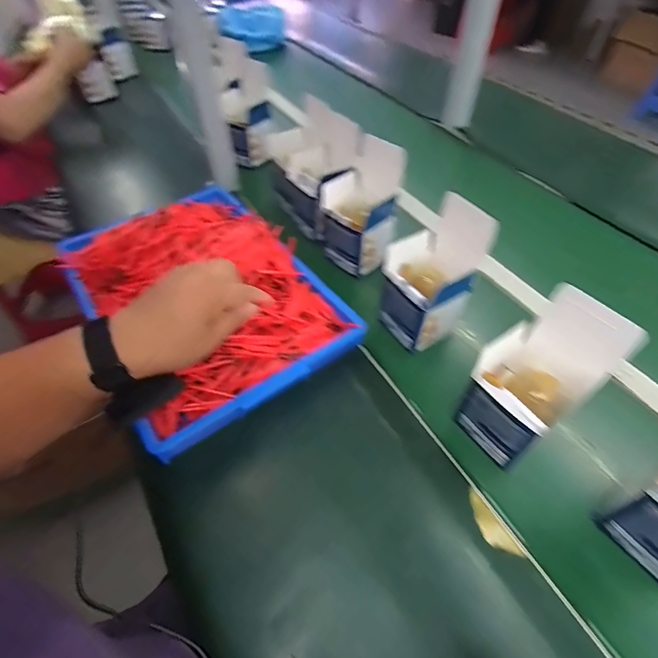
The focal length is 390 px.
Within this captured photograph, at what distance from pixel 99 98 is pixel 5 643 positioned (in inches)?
49.98

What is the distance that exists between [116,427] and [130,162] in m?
0.887

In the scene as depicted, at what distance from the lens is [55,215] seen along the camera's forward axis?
3.344ft

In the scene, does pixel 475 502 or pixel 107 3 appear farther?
pixel 107 3

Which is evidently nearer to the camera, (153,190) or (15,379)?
(15,379)

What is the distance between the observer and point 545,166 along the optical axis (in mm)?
1269

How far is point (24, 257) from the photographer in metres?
1.087

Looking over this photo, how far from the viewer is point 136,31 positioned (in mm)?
1298

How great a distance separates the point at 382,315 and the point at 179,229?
319 mm

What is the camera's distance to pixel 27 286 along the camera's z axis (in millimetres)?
1430

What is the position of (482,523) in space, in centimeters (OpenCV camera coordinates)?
(15.6, 19.8, 39.4)

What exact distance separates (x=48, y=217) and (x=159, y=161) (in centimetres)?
32.6

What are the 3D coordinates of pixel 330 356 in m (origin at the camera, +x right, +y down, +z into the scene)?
(0.002, 0.035, 0.494)

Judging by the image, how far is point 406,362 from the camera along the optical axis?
0.574 meters

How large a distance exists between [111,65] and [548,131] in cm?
136.4

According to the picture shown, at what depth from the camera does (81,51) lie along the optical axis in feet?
3.232

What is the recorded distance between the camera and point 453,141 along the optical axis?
1005mm

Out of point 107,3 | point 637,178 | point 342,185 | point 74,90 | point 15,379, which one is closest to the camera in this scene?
point 15,379

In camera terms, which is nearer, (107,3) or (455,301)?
(455,301)

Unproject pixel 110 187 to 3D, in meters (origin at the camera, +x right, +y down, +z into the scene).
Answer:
(-0.582, -0.377, 1.030)

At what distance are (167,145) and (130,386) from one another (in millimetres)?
908

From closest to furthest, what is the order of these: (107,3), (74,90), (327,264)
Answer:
(327,264)
(74,90)
(107,3)

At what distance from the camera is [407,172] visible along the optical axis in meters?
1.139
